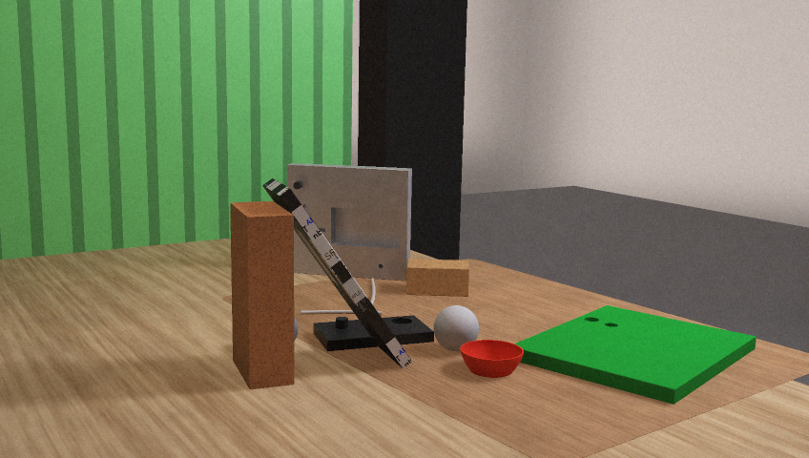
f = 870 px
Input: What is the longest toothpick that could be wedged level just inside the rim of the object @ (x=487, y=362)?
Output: 5.6 cm.
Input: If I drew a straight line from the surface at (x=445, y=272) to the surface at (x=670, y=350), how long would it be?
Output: 31.1 cm.
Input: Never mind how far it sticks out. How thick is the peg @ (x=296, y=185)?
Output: 1.0 cm.
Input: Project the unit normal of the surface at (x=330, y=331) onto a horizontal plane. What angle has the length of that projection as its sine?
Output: 1 degree.
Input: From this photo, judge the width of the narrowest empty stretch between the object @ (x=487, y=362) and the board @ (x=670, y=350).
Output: 0.9 cm.
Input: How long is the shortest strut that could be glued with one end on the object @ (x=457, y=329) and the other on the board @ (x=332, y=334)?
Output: 1.2 cm.
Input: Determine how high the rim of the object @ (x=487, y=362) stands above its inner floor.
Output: 1.7 cm.
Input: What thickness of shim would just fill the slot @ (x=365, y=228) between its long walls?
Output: 5.0 cm.
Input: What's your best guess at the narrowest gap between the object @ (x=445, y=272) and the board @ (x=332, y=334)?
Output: 12.4 cm.
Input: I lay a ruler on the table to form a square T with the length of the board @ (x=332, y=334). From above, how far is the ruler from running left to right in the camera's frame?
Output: 71 degrees.
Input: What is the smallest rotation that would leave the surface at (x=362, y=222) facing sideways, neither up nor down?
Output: 0 degrees.
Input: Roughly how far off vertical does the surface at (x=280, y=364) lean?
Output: 0 degrees.
